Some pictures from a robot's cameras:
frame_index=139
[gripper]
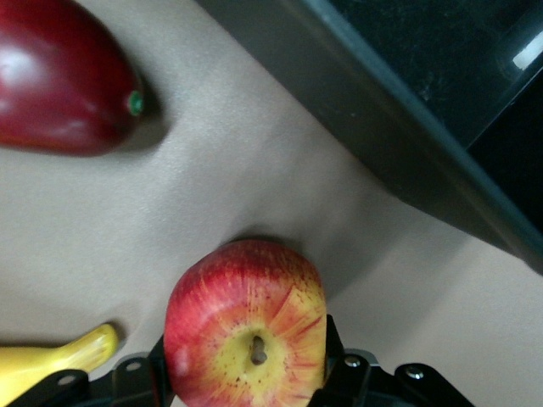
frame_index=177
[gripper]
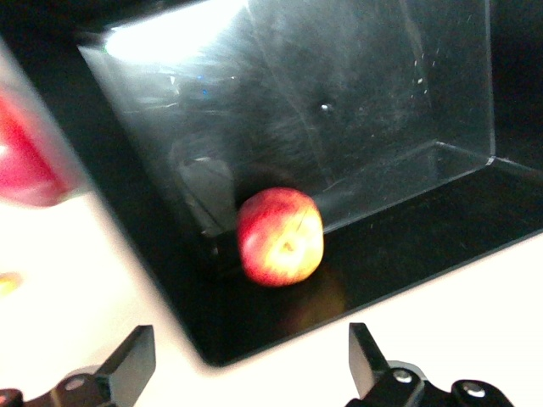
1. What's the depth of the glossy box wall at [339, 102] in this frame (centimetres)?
Approximately 27.1 cm
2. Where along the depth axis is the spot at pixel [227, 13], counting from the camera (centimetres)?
Approximately 23.1 cm
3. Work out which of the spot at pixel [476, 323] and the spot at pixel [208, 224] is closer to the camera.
The spot at pixel [208, 224]
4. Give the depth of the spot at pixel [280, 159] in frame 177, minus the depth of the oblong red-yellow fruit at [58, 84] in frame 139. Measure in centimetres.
17.4 cm
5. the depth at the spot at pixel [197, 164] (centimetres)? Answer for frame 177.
Approximately 26.9 cm
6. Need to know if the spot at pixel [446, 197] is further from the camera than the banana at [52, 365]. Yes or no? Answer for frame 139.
No
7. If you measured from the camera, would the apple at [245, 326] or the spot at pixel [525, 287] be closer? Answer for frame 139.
The apple at [245, 326]
